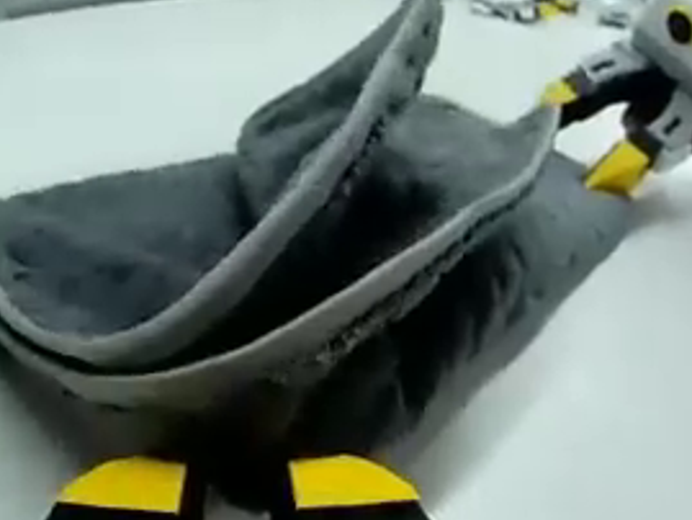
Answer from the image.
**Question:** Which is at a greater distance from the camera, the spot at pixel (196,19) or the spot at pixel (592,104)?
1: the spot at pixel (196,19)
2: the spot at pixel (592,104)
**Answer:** 1

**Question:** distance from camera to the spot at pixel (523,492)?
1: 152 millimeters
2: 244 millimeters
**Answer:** 1

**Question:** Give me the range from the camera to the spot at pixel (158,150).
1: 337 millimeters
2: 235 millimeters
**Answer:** 1

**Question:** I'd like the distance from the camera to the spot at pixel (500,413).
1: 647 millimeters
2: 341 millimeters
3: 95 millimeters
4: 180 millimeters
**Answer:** 4

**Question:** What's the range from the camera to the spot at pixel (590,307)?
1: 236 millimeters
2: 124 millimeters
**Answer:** 1

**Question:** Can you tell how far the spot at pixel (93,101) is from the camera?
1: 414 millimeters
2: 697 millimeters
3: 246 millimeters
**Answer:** 1

